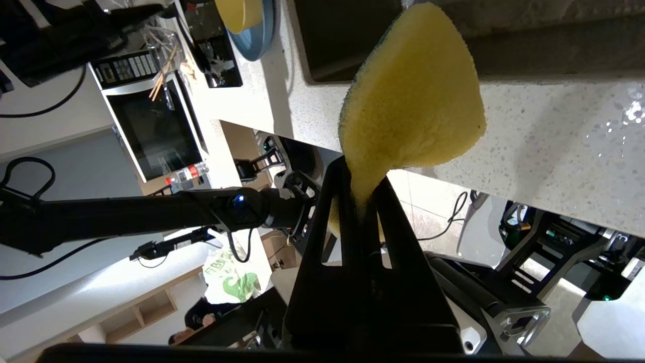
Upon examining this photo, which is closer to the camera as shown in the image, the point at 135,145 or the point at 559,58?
the point at 559,58

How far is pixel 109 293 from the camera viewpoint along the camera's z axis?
3.076 metres

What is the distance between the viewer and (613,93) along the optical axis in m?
0.190

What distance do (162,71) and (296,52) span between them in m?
0.846

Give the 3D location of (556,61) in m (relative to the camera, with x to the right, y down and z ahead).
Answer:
(0.179, -0.096, 0.248)

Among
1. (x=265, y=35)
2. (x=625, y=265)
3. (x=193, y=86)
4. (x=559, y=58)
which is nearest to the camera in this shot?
(x=559, y=58)

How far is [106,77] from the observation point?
1.152 metres

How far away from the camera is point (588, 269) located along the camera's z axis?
0.951 m

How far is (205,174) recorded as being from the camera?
5.124 ft

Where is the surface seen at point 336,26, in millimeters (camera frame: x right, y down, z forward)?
(19, -246, 501)

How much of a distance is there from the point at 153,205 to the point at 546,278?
0.906 m

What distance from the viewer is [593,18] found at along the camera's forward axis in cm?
33.4

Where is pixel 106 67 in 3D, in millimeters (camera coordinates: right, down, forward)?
(-781, -422, 1146)

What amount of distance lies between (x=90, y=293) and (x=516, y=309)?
357.7 centimetres

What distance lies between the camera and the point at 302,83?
50.7 cm

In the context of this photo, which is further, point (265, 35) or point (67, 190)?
point (67, 190)

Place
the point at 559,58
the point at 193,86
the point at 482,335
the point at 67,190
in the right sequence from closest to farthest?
the point at 559,58, the point at 482,335, the point at 193,86, the point at 67,190

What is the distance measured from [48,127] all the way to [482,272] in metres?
1.837

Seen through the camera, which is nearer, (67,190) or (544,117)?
(544,117)

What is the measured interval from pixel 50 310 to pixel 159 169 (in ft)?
8.272

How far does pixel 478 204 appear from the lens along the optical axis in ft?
3.599

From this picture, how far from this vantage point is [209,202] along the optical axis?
588 millimetres

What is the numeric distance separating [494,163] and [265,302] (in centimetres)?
26.8
